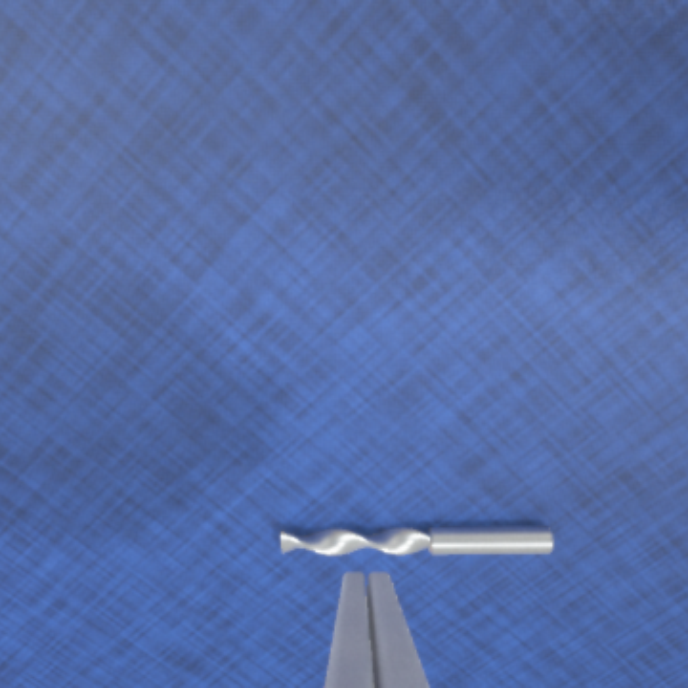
Q: TCP to the spot at <184, 685>, side/vertical/depth components, in centimetres?
A: Left by 5.1 centimeters, then down by 8.5 centimeters, then forward by 5.9 centimeters.
Q: Identify whether the drill bit is left or right of the gripper in the image.
A: Right.
Q: Find the left/right offset of the spot at <106, 631> relative to the tips of the gripper. Measure in centimetres.
A: Left by 7.3 centimeters.
Q: How far ahead of your fingertips is the drill bit, counting only the way the gripper faces, in centimetres?
A: 4.8 centimeters.
Q: What is the forward (approach-axis) distance from the jaw tips to the spot at <106, 631>, in centimetres?
A: 5.9 centimeters.
Q: For the spot at <106, 631>, give the up-or-down offset from the gripper's boresight in the wrist image. Measure in centimetres.
A: Down by 6.4 centimeters.
